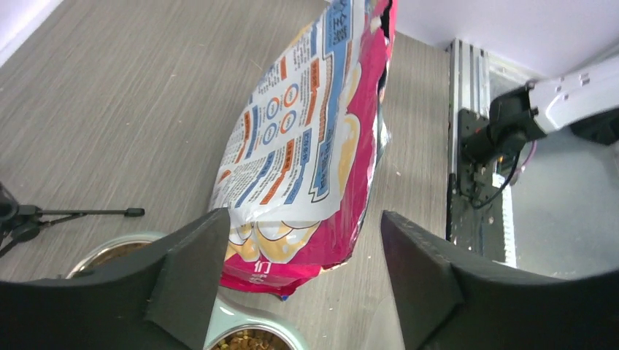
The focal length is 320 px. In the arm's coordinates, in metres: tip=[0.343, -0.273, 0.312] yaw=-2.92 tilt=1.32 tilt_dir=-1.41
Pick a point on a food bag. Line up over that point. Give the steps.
Food bag: at (293, 235)
Spot straight below the gripper: (277, 249)
Error right in the picture ≈ 0.008 m
Error up in the picture ≈ 0.008 m
Picture right, in the arm's axes = (cos(yaw), sin(yaw)) = (cos(-2.92), sin(-2.92)) = (-0.976, -0.220)
Picture up, in the arm's axes = (-sin(yaw), cos(yaw)) = (0.220, -0.976)
Move = error right × picture right + error up × picture up = 0.008 × (-0.976, -0.220) + 0.008 × (0.220, -0.976) = (-0.006, -0.010) m
Goal = tip + move = (0.343, -0.273) + (-0.006, -0.010) = (0.337, -0.283) m
Distance to move = √((-0.006)² + (-0.010)²) = 0.012 m
Lined up before moving (within 0.02 m)? 0.012 < 0.02, so yes
